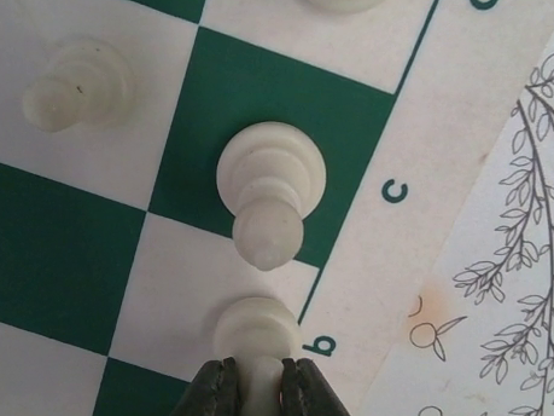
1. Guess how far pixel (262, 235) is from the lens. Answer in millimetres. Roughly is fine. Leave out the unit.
71
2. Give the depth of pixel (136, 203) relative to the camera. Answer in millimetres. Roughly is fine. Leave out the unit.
103
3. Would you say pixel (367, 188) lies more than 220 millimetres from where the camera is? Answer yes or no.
No
